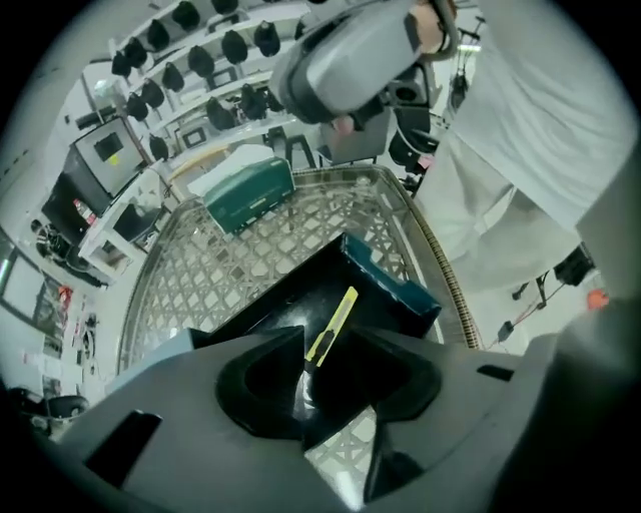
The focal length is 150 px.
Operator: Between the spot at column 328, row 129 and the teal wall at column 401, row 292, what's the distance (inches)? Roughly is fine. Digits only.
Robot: 35
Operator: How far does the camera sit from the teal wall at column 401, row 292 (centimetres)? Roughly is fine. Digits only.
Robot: 16
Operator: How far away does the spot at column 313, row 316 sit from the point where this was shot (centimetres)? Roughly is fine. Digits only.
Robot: 17
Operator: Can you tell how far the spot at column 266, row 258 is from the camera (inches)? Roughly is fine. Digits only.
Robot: 9
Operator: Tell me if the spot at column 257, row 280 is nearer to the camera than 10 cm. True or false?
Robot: false
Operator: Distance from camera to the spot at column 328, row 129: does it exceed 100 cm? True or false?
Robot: false
